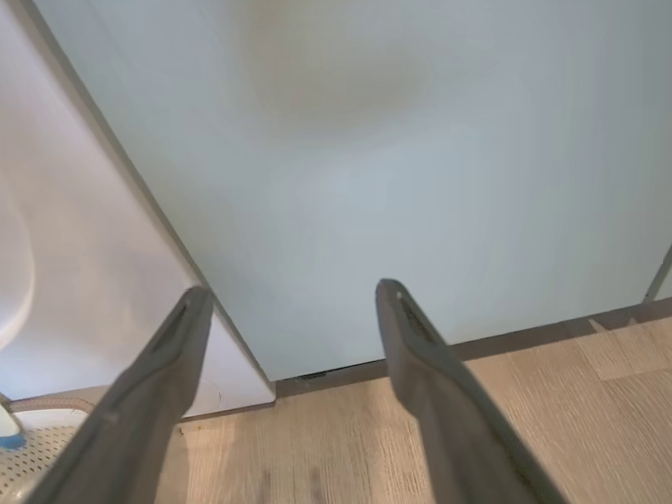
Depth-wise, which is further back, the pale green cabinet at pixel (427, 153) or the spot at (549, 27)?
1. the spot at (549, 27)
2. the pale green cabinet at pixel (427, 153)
2
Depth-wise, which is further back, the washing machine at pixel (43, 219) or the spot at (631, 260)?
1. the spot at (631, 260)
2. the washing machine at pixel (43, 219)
1
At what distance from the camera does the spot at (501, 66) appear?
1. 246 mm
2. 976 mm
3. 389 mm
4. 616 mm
1
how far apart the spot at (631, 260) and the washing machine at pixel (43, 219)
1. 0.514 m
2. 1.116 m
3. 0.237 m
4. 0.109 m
1
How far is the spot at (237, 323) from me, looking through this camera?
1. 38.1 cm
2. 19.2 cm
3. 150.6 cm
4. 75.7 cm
1
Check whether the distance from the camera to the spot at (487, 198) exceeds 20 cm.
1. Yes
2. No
1
